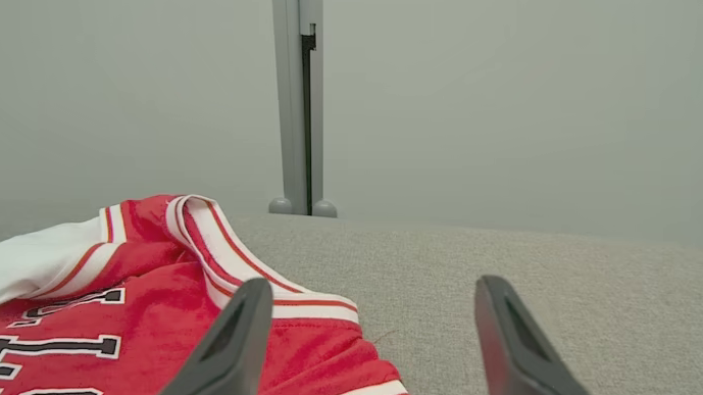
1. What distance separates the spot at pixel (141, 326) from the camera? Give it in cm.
28.0 centimeters from the camera.
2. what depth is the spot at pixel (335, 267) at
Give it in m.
0.375 meters from the camera.
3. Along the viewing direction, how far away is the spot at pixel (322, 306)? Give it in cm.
Estimated at 28.3 centimeters.
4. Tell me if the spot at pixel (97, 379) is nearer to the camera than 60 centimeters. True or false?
True
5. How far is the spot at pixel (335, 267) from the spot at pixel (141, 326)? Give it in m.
0.144 meters or so.
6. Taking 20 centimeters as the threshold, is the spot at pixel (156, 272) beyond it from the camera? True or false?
True
